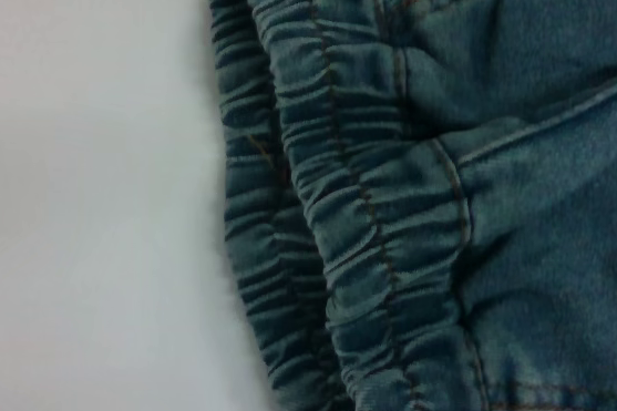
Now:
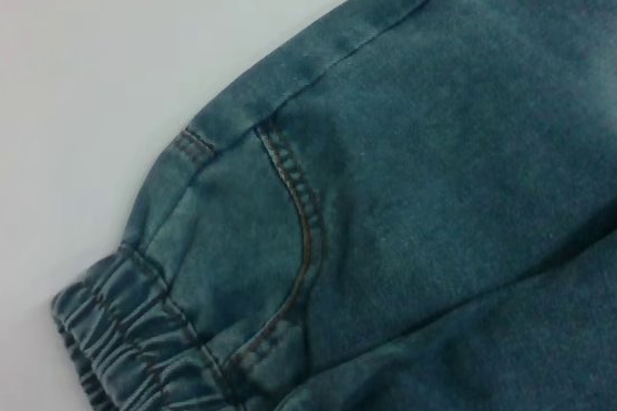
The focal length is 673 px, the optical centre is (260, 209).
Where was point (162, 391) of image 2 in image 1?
[310, 3]
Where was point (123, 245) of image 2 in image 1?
out of view
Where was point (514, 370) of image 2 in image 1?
out of view
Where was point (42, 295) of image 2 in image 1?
out of view
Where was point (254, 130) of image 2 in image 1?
out of view
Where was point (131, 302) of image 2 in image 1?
out of view
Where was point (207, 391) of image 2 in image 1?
[363, 22]
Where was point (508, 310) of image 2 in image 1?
out of view
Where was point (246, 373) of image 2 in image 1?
[413, 21]
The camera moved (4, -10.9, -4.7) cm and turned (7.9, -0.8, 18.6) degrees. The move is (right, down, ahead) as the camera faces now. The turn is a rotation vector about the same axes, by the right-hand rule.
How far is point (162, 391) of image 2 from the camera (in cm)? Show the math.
Same point in image 1: (310, 3)
Lens distortion: small
Without the rotation = (310, 3) rotated by (-7.9, 0.8, -18.6) degrees = (266, 93)
Disparity in y = 93 - 391 = -298 px
Pixels from centre = 93 - 209 = -116 px
Depth = (focal length * move down - pixels from centre * move ahead) / disparity = (673 * (-10.9) - (-116) * (-4.7)) / (-298) = (-7335.7 - 545.2) / (-298) = -7880.9 / (-298) = 26.4 cm
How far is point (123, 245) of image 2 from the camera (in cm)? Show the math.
Same point in image 1: out of view, so can't triangulate
Estimated depth ≈ 29.0 cm
